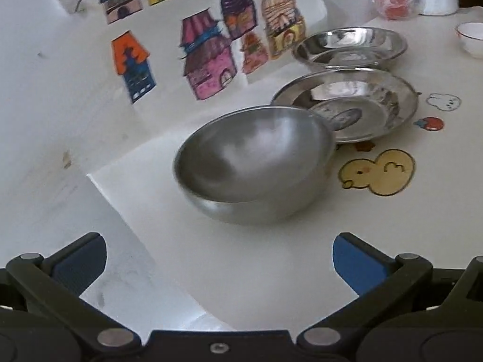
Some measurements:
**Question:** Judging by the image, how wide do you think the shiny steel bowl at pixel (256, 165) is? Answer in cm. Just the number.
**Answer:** 11.5

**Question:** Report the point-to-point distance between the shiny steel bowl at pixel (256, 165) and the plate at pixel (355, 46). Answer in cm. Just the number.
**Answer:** 29.6

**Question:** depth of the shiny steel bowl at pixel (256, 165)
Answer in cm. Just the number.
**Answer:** 29.1

